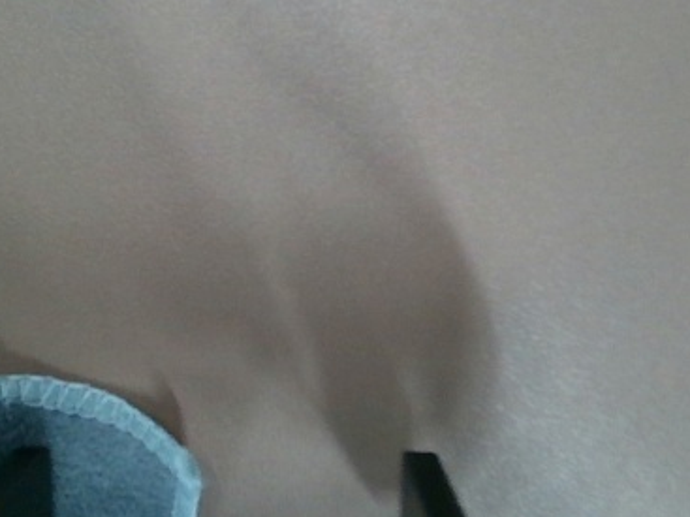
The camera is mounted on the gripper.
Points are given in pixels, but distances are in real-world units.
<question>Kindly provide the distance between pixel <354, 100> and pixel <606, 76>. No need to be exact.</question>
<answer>5 cm</answer>
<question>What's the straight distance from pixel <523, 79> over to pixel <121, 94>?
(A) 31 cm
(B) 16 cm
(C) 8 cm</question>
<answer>(C)</answer>
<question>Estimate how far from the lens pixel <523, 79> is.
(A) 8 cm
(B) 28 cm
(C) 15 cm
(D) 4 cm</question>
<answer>(C)</answer>
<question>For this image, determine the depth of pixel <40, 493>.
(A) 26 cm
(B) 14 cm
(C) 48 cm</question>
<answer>(B)</answer>
